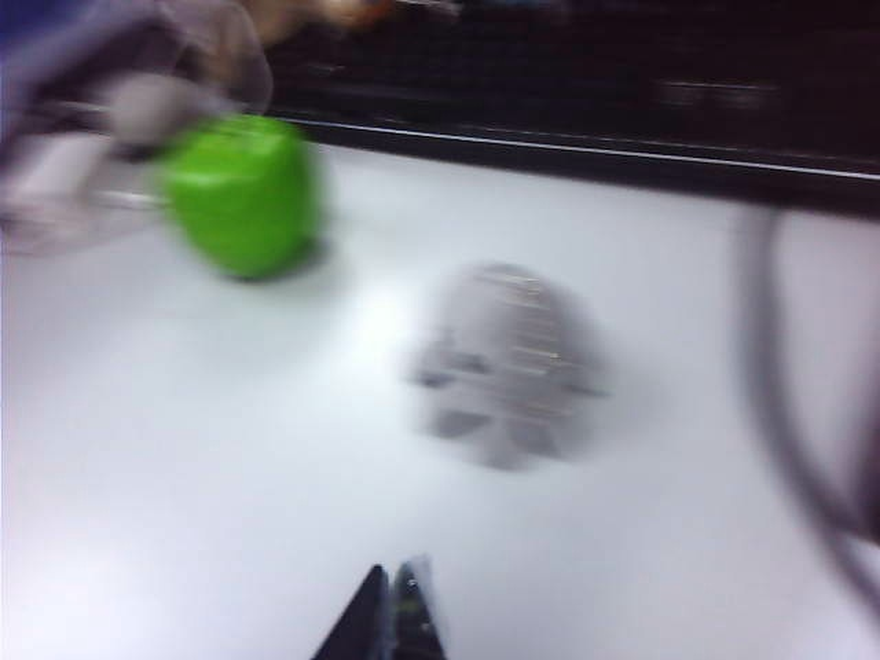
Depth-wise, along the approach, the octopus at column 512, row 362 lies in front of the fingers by 0.125m.
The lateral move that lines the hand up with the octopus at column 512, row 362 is 0.030m to the right.
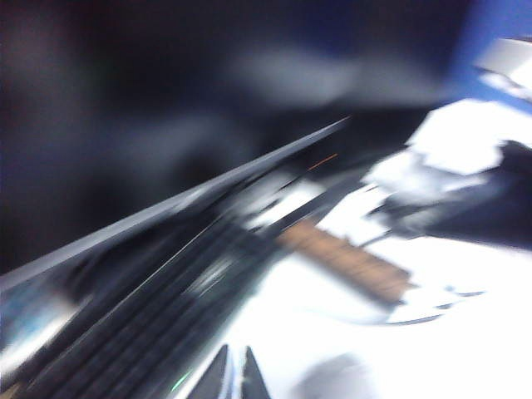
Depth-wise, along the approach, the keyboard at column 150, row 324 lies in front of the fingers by 0.233m.
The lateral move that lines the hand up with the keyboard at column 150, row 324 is 0.127m to the left.
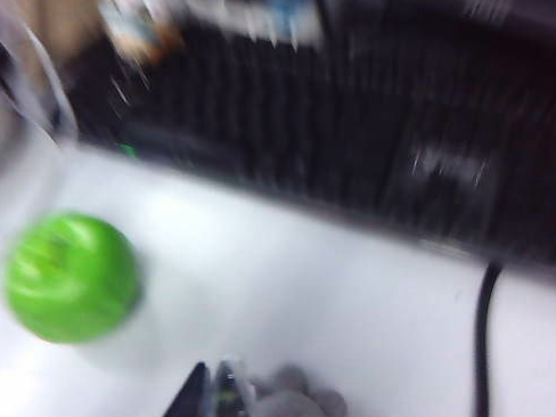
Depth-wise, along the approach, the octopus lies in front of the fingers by 0.104m.
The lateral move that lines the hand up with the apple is 0.106m to the left.
